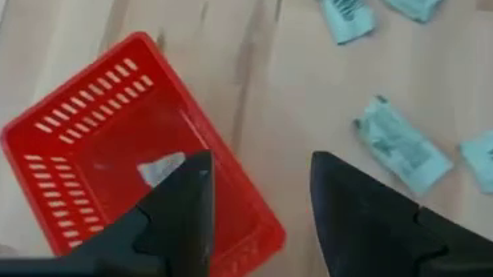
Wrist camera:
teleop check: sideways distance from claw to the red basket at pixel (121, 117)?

8.5 centimeters left

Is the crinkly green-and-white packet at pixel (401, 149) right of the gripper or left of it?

right

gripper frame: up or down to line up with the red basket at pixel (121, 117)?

down

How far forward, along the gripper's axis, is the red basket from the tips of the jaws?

about 18.9 centimeters

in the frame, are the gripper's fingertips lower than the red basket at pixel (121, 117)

yes

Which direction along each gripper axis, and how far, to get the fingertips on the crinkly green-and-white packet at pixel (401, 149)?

10.2 centimeters right, 7.0 centimeters down and 14.7 centimeters forward

